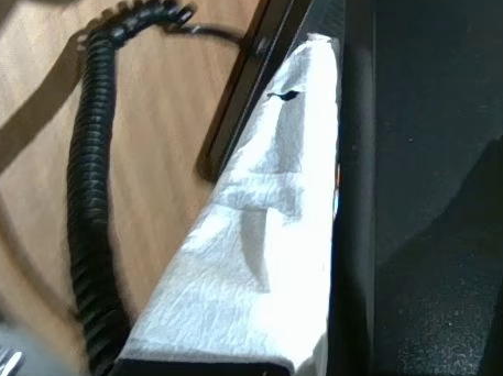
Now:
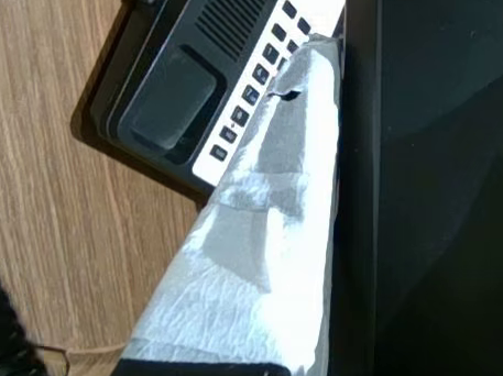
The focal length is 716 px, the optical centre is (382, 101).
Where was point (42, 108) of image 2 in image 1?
[166, 157]
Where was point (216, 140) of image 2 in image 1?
hidden
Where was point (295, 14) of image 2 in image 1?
hidden
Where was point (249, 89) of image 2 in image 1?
hidden
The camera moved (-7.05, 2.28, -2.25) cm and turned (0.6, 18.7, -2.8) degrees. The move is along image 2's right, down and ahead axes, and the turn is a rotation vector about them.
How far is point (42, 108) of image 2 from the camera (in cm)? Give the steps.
Match in image 1: (166, 157)
Lens distortion: small
Corrected for the turn = (166, 157) rotated by (-0.6, -18.7, 2.8) degrees = (-132, 156)
Parallax in x = -132 - 42 = -174 px
Pixels from centre = -132 - 382 = -514 px
Depth = (focal length · move right - pixels from centre · move ahead) / parallax = (716 · (-7.05) - (-514) · (-2.25)) / (-174) = (-5047.8 - 1156.5) / (-174) = -6204.3 / (-174) = 35.7 cm
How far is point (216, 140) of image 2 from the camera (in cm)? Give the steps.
Match in image 1: hidden, so can't triangulate
Depth by eye ≈ 43.2 cm
